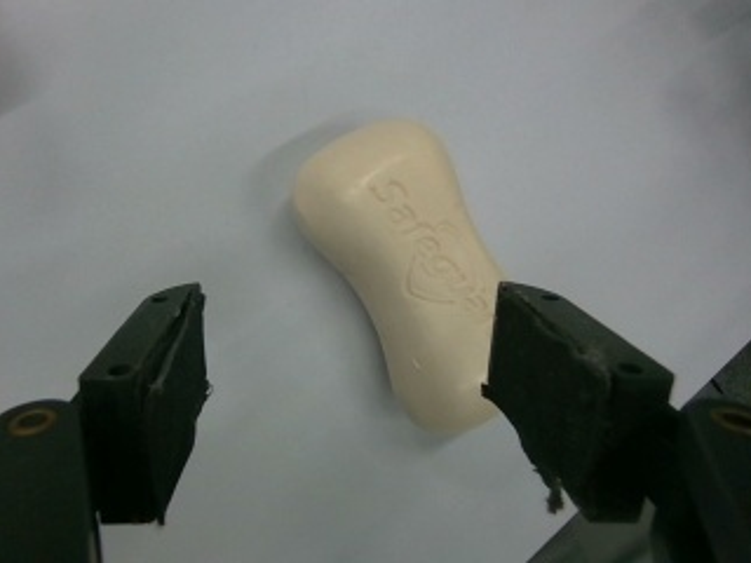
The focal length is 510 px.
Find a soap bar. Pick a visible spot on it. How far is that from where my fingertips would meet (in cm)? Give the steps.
Where the fingertips would meet: at (351, 315), depth ≈ 11.4 cm
Soap bar: at (409, 263), depth ≈ 14.3 cm
Ahead = object depth - fingertip depth = 14.3 - 11.4 = 2.9 cm
Right of the fingertips ≈ 1.9 cm
Down from the fingertips ≈ -1.3 cm
Total distance = √(ahead² + right² + down²) = √(2.9² + 1.9² + (-1.3)²) = 3.7 cm
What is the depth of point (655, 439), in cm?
6.8
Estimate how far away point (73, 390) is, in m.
0.144
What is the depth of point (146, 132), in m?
0.158
